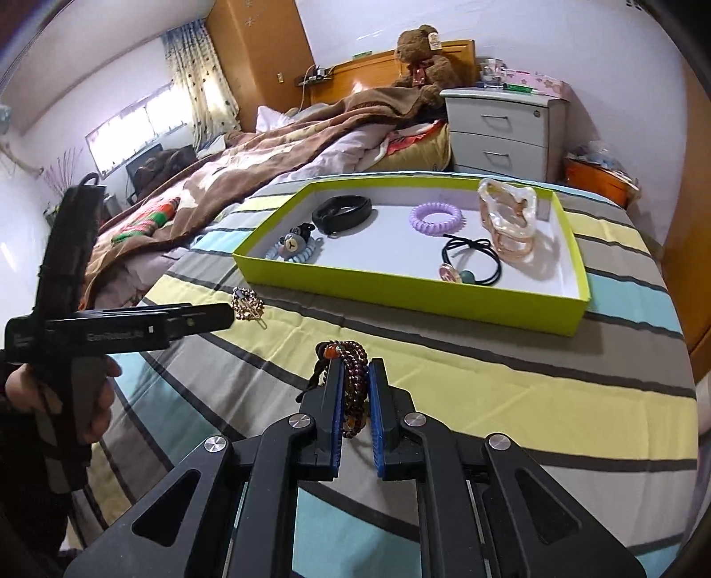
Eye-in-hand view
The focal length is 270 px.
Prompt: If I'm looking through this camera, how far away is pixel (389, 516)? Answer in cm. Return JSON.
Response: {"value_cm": 9.7}

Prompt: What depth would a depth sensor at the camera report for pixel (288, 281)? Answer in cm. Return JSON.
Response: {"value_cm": 21.6}

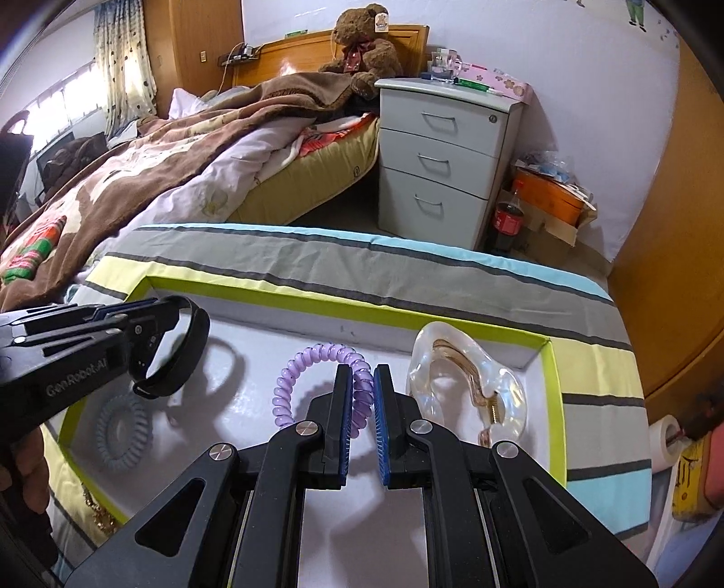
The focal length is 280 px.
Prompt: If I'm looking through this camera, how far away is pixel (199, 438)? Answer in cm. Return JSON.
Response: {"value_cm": 12.4}

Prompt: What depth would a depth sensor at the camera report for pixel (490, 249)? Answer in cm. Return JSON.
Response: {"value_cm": 92.3}

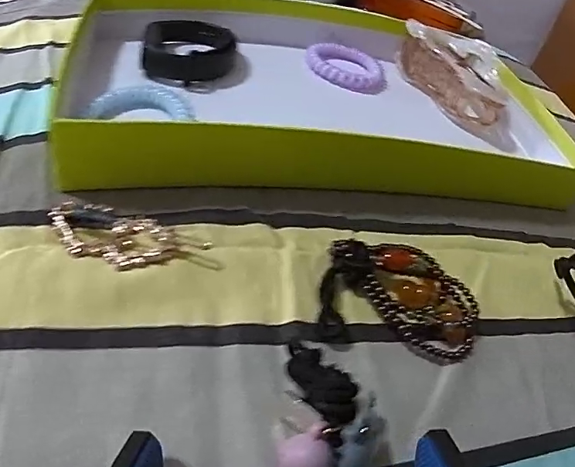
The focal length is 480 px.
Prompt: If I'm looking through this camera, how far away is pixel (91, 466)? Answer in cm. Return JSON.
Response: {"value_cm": 11.1}

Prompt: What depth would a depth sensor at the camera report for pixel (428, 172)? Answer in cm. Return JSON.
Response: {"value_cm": 20.9}

